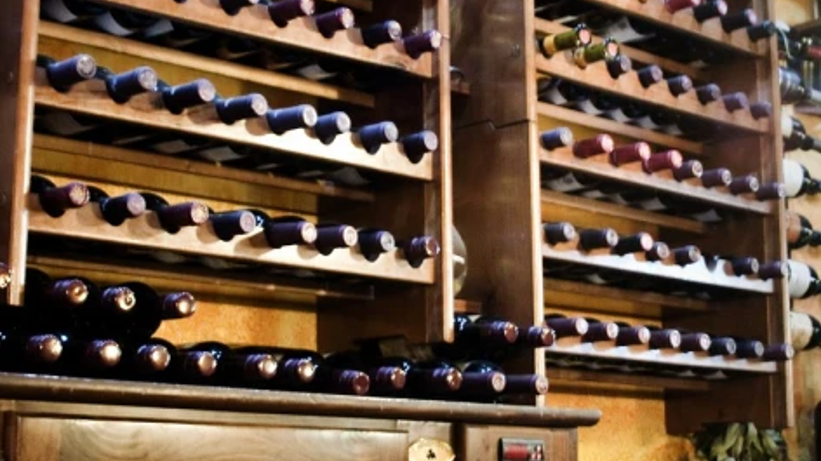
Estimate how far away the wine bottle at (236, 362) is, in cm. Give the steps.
Edge pixels: (193, 352), (281, 362)
Physical size ≈ 13.4 cm
Size in pixels = √((281 − 193)² + (362 − 352)²) = 89 px
Focal length ≈ 1340 px
Distance from the camera = focal length × physical size / size in pixels = 1340 × 13.4 / 89 = 201.8 cm
